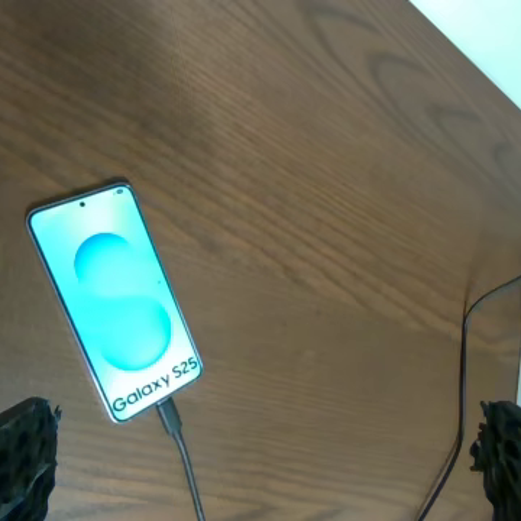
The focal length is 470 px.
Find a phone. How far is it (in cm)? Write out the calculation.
Position in the image: (87, 229)
Edge pixels: (75, 197), (159, 400)
Size in the image = sqrt((159 - 75)**2 + (400 - 197)**2) = 220 px
Physical size ~ 14.3 cm
Depth = focal length * physical size / size in the image = 470 * 14.3 / 220 = 30.6 cm
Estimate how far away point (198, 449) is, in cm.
34.1
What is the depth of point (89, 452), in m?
0.297
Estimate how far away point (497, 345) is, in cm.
59.1
